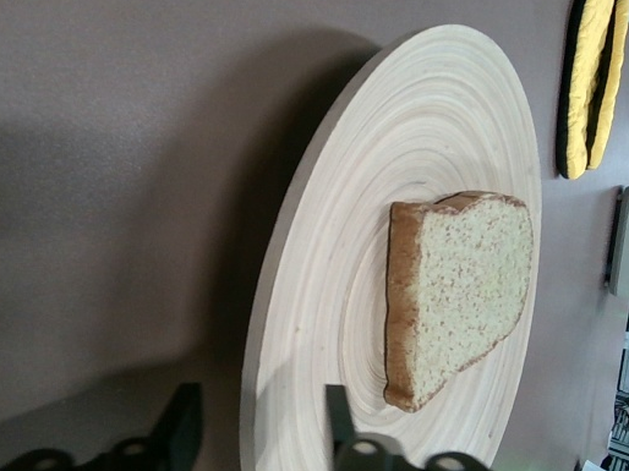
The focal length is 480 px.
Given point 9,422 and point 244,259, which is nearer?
point 9,422

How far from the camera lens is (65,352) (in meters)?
0.140

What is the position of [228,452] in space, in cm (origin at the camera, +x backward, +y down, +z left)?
(-20.1, 9.4, 3.7)

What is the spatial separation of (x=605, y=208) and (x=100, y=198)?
102.2cm

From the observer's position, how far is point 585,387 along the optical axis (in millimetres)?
1042

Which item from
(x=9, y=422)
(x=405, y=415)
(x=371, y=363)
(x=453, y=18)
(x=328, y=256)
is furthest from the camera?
(x=453, y=18)

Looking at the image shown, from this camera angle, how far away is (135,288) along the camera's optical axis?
6.18 inches

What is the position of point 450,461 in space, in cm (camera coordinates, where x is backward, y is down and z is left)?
(-10.9, 5.2, -3.1)

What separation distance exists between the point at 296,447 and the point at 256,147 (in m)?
0.125

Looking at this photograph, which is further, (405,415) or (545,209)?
(545,209)

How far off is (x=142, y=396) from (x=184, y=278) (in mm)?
44

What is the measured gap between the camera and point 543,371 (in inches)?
26.79

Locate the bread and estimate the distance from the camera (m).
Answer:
(459,291), 0.287 m

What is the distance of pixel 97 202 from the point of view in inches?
5.65

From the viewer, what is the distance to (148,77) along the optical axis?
153 mm

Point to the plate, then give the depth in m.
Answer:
(312,317), 0.197 m

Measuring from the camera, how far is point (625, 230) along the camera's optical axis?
41.14 inches

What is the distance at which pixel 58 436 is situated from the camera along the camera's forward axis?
0.140m

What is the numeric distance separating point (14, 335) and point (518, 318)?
1.056 feet
